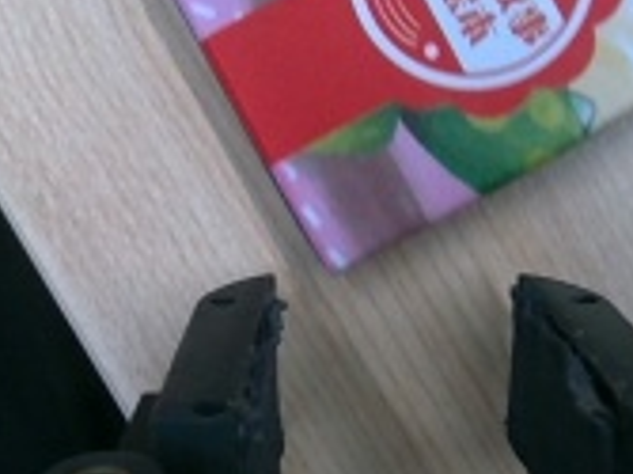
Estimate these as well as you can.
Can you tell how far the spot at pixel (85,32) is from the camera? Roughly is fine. 11 centimeters from the camera.
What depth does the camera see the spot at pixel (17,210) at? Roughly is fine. It's about 11 centimeters away.
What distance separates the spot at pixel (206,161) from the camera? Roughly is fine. It's roughly 11 centimeters from the lens.
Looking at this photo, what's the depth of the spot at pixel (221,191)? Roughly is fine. Somewhere near 11 centimeters.
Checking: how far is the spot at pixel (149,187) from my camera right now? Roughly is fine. I'd estimate 11 centimeters.
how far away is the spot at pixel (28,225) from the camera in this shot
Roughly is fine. The spot at pixel (28,225) sits about 11 centimeters away.
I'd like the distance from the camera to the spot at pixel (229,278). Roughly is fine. Somewhere near 11 centimeters.
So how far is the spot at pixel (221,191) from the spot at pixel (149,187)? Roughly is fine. About 1 centimeter.
